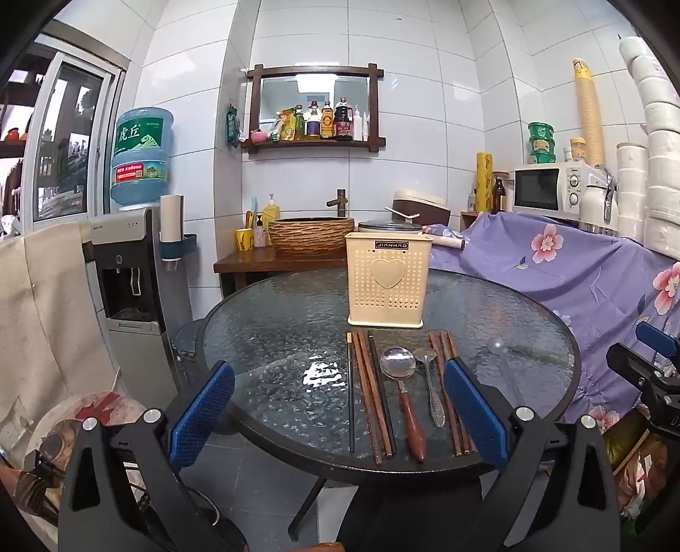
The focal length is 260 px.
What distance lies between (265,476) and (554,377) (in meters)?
0.955

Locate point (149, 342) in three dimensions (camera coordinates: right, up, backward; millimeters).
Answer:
(-736, -219, -801)

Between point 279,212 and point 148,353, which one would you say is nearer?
point 148,353

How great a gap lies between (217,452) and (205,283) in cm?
73.2

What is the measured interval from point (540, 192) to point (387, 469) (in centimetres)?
123.8

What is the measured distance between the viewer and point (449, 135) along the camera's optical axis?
1302mm

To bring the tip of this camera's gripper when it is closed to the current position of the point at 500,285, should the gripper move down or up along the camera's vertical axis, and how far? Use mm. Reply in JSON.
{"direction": "up", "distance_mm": 35}

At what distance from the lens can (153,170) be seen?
0.720 m

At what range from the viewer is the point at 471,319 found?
0.475 m

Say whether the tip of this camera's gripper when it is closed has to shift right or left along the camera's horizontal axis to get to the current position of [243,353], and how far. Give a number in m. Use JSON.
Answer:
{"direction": "left", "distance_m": 0.145}

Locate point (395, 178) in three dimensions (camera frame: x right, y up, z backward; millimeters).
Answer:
(316, 612, -1371)

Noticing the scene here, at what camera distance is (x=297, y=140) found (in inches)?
46.67

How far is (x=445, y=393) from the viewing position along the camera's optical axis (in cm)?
27.0

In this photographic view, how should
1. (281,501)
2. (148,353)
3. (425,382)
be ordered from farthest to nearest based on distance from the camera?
(148,353) > (281,501) > (425,382)

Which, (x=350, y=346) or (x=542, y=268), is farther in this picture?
(x=542, y=268)

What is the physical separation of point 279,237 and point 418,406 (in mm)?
911

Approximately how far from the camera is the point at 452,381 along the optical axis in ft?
0.327

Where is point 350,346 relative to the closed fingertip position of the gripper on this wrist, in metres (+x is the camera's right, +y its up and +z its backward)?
(0.018, -0.057, -0.258)

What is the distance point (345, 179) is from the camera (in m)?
1.355

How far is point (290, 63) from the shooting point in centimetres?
111.0

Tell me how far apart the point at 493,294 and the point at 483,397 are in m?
0.643

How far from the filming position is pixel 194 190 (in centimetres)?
92.6

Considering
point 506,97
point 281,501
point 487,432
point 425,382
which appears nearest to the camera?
point 487,432

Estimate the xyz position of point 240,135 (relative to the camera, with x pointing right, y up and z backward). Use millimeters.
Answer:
(-462, 702, -1010)

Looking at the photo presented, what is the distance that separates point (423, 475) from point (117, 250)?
1064 millimetres

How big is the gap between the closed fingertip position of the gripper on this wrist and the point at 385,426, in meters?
0.149

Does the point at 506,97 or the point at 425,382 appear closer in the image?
the point at 425,382
